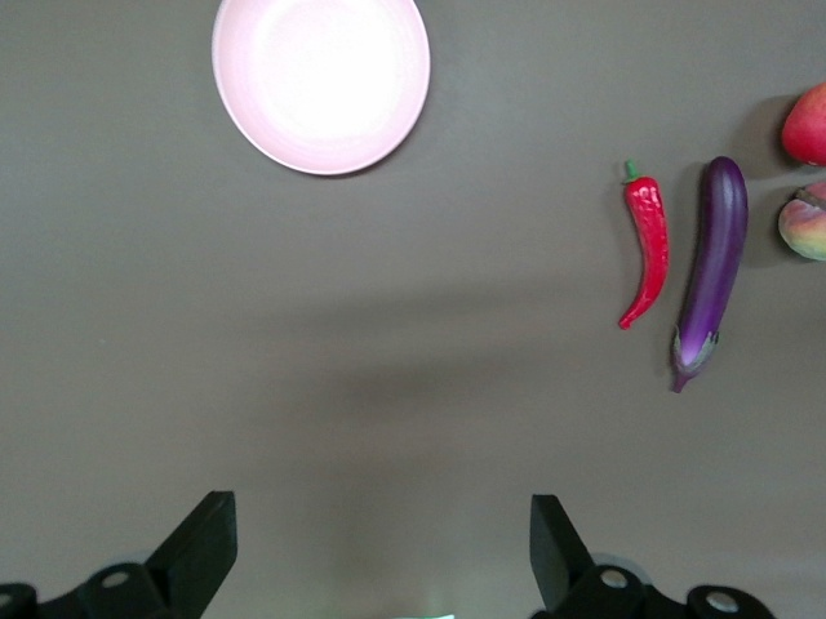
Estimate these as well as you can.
Horizontal move in the image needed to bring the pink plate @ 323,80 to the red chili pepper @ 643,199: right.
Vertical direction in the photo, the pink plate @ 323,80 to the red chili pepper @ 643,199: down.
